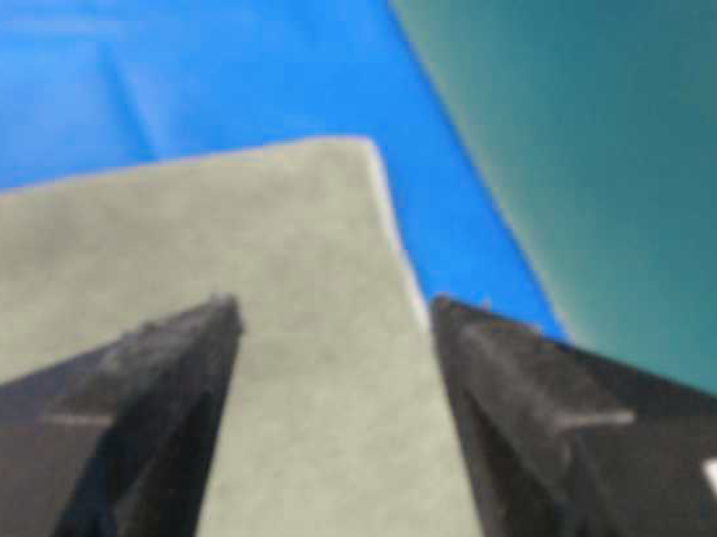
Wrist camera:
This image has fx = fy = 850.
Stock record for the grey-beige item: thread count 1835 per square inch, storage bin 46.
Question: Quick check: how far is the spot at (597, 194) from the towel at (296, 246)? In cm, please. Format: JSON
Answer: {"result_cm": 13.7}

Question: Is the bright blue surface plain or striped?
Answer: Plain

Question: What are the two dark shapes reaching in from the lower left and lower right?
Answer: Gripper fingers

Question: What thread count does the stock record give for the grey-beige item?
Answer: 1835 per square inch

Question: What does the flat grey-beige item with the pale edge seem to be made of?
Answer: Cloth or fabric

